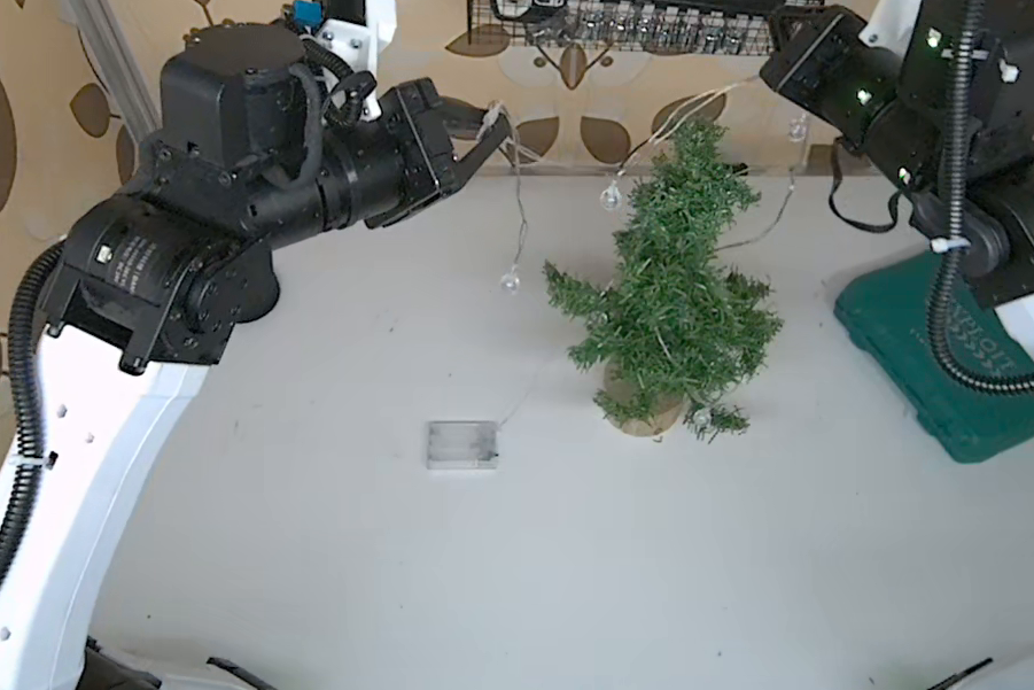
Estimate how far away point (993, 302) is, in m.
0.463
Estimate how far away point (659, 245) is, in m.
0.775
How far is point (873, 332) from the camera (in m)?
1.014
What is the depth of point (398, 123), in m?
0.488
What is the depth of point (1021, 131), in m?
0.465
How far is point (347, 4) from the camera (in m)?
0.523
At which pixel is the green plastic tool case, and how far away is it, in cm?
(880, 328), 101.4 cm
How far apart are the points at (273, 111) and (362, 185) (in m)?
0.079
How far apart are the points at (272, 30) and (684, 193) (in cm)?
37.8
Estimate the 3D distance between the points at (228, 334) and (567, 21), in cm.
59.0
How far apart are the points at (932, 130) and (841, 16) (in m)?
0.096
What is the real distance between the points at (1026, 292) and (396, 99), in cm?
35.6
